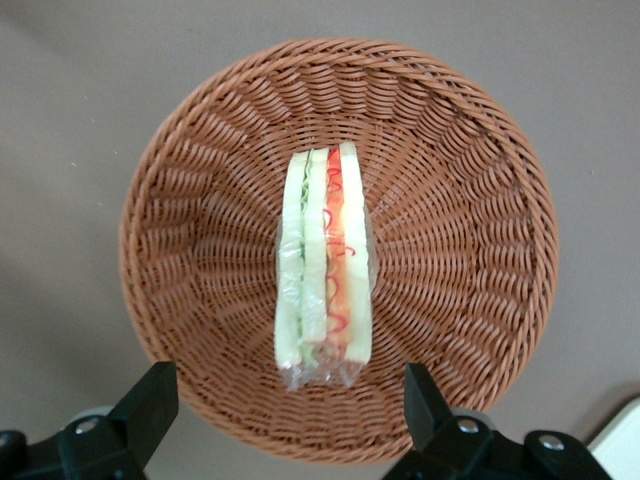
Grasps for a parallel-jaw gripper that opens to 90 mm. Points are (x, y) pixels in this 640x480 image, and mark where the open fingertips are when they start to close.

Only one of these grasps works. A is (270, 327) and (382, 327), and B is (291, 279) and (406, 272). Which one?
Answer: A

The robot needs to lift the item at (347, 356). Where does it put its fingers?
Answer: [[265, 284], [382, 276]]

